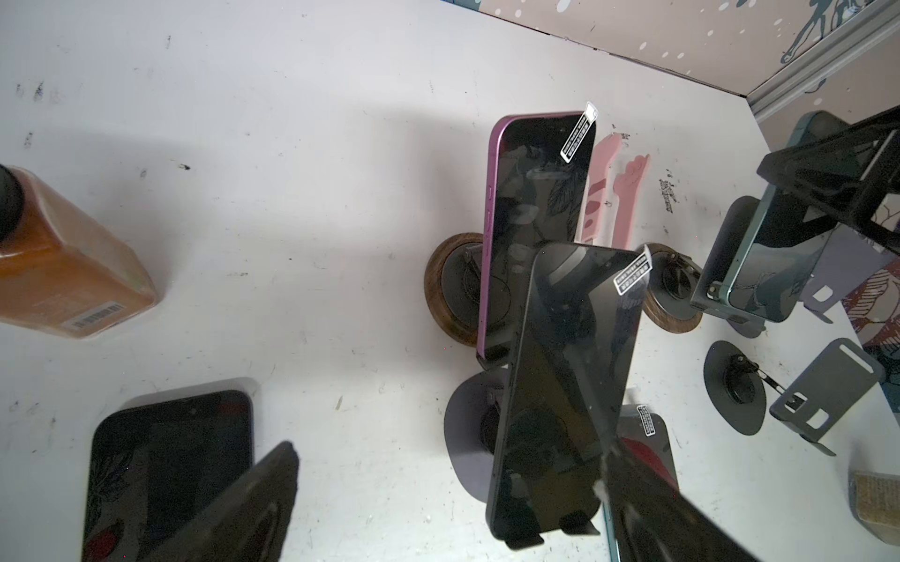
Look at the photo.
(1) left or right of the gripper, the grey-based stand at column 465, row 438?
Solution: From what I can see, right.
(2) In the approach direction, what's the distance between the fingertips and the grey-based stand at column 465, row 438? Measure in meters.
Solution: The grey-based stand at column 465, row 438 is 0.092 meters ahead.
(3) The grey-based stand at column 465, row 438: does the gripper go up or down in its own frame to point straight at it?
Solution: You'd move down.
